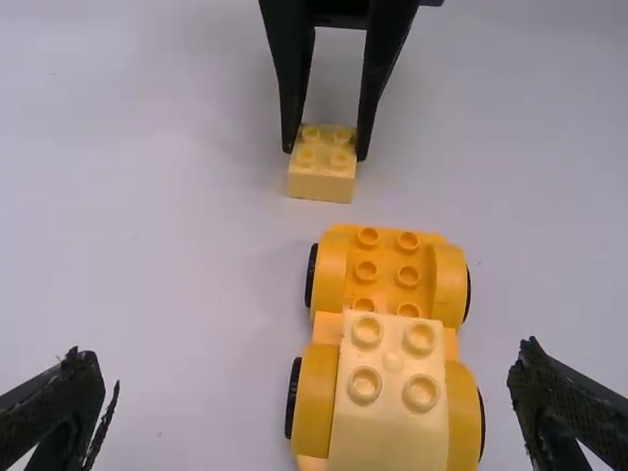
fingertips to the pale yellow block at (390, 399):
0.038 meters.
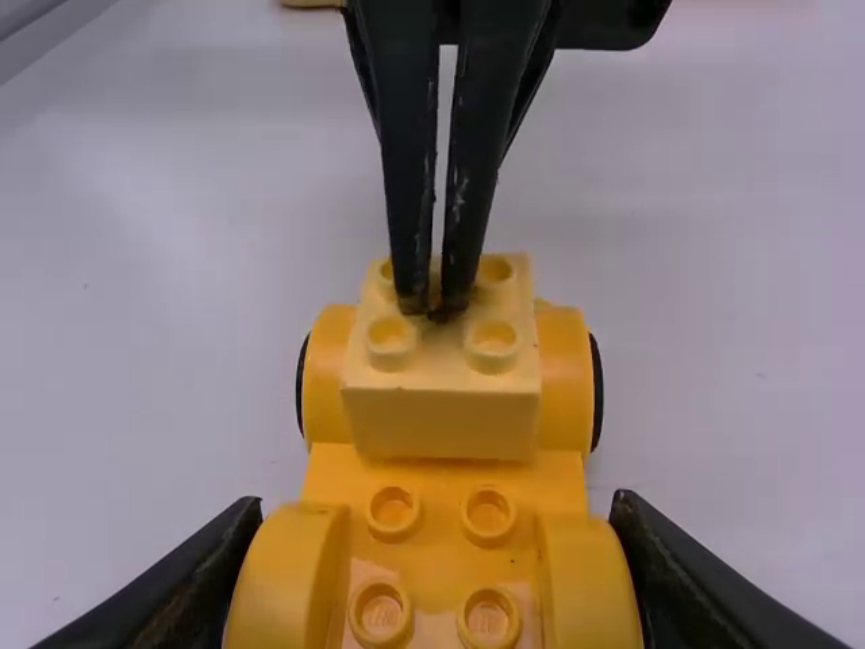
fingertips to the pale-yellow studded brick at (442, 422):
0.022 meters.
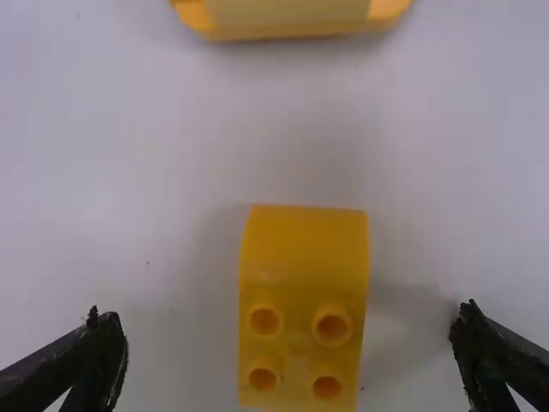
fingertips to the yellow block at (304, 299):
0.021 meters.
